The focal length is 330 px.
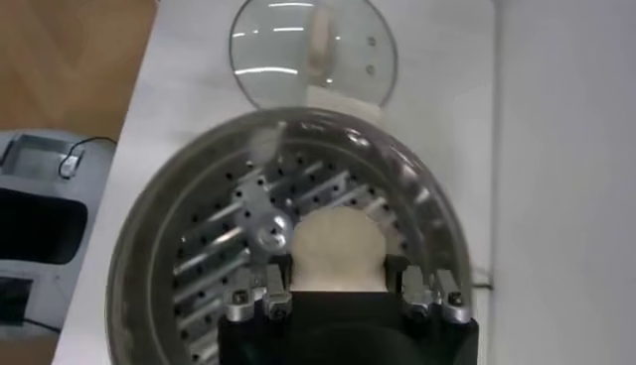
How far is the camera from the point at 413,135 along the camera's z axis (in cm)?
55.2

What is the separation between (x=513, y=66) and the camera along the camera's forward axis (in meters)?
0.573

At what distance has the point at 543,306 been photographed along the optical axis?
1.368 feet

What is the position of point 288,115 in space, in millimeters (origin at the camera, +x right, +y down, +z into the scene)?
(-30, -64, 296)

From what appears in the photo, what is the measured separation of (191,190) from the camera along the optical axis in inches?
12.98

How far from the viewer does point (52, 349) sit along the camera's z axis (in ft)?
3.504

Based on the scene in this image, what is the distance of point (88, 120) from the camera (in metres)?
1.212

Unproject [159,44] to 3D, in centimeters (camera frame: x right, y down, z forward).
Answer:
(-25.9, -22.7, 52.2)

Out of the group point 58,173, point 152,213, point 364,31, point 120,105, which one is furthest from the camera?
point 120,105

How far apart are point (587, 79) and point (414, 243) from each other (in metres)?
0.327

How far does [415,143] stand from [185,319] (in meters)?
0.423

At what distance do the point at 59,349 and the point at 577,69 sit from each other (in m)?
0.775

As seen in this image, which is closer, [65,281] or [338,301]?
[338,301]

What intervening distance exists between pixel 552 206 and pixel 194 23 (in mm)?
607

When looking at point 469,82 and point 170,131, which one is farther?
point 469,82

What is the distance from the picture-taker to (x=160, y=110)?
1.646ft

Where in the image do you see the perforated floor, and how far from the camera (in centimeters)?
(224, 269), 32.3 centimeters

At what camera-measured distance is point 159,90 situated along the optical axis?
0.508 m
